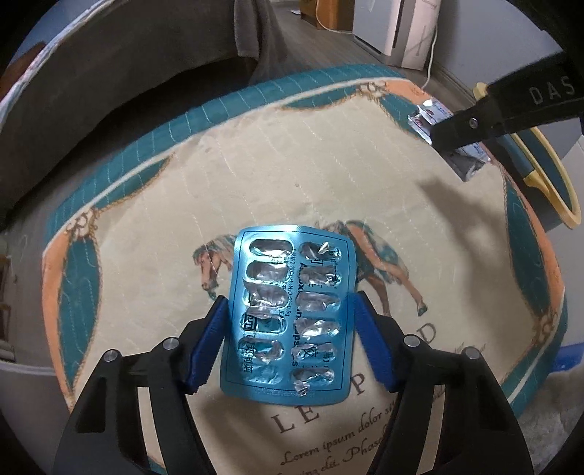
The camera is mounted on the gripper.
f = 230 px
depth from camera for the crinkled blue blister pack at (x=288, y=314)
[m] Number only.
0.107
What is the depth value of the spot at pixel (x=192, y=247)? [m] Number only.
0.141
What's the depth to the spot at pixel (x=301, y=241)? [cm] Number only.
12.1
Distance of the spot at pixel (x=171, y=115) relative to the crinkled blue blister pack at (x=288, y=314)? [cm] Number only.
74.9
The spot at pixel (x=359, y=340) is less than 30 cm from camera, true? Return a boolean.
True
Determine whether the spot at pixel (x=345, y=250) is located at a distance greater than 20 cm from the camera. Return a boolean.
False
